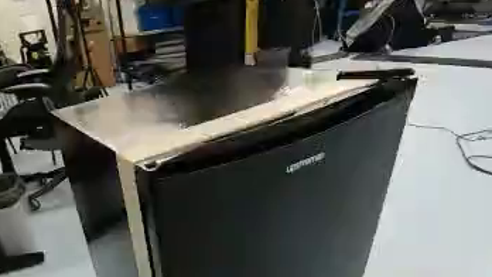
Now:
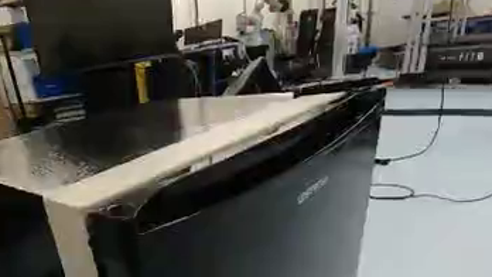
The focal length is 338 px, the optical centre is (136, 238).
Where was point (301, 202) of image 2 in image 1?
[290, 172]
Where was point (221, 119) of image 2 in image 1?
[257, 100]
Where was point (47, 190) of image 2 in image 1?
[119, 150]
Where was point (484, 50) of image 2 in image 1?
out of view
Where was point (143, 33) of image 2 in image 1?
out of view
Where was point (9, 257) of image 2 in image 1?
[96, 186]
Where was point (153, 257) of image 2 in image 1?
[165, 194]
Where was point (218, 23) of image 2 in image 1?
out of view
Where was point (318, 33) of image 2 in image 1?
out of view
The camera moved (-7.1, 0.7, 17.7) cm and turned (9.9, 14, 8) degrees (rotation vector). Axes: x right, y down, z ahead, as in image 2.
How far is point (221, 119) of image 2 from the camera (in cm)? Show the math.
Match in image 1: (257, 100)
Lens distortion: small
Corrected for the turn = (257, 100) rotated by (-9.9, -14, -8) degrees = (152, 161)
Parallax in x = 152 − 221 = -69 px
Pixels from centre = 152 − 136 = 16 px
Depth = (focal length × move right − pixels from centre × move ahead) / parallax = (338 × (-7.1) − 16 × 17.7) / (-69) = (-2399.8 − 283.2) / (-69) = -2683 / (-69) = 38.9 cm
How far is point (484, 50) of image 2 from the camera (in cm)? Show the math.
Match in image 1: out of view, so can't triangulate
Depth ≈ 412.4 cm
